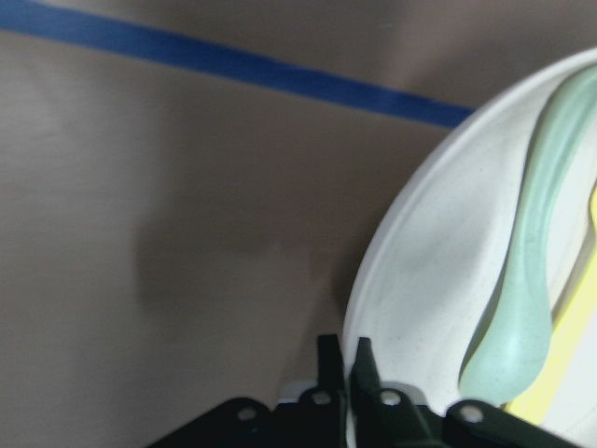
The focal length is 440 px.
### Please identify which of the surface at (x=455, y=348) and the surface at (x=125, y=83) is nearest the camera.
surface at (x=125, y=83)

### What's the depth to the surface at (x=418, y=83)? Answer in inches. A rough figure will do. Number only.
7

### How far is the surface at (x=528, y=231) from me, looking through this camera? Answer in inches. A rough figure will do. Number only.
7

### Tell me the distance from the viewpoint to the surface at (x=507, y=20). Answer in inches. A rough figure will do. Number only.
6

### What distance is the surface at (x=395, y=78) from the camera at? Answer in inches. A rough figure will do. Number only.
6

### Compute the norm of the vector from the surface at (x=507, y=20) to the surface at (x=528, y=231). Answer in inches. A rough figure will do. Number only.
3

